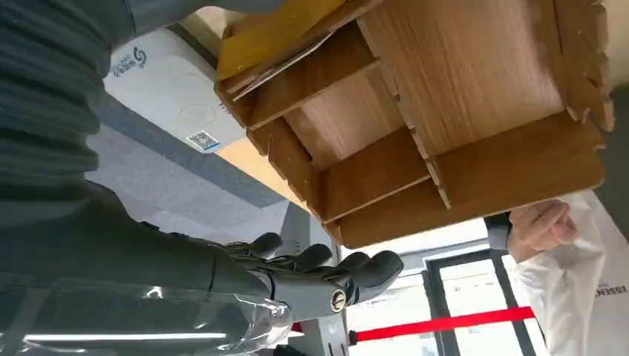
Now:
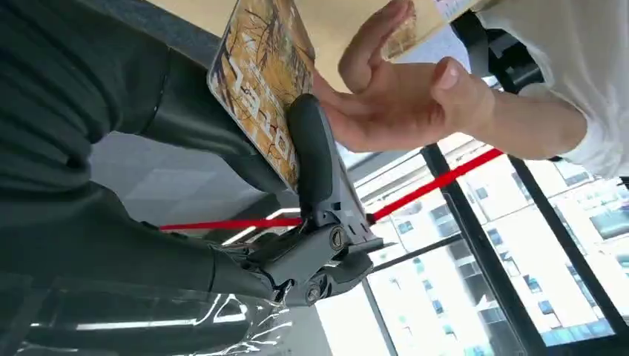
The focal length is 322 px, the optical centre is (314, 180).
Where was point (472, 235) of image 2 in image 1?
out of view
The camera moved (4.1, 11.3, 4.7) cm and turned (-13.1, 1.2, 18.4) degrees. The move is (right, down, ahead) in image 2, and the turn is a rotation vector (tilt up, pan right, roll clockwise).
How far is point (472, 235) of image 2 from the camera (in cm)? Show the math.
Match in image 1: out of view, so can't triangulate
Estimated depth ≈ 308.3 cm
